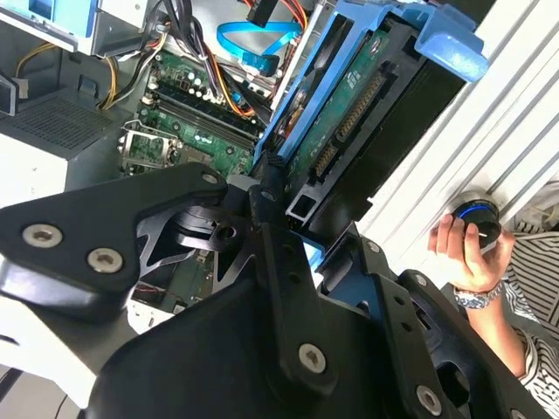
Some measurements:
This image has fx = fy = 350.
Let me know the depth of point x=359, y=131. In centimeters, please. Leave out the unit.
11.6
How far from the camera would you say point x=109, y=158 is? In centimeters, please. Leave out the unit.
43.1
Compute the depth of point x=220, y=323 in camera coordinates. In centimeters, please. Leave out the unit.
6.9
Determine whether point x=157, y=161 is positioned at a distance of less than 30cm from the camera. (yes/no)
no
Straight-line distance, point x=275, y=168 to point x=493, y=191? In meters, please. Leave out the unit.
0.455
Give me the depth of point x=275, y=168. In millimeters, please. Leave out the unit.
150
